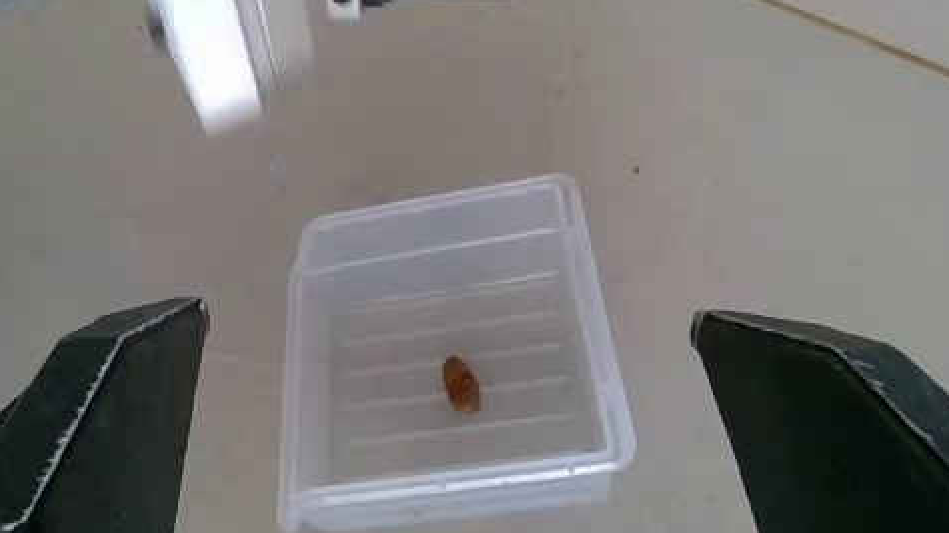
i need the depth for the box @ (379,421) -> 26.9 cm.
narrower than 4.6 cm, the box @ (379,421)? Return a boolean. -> False
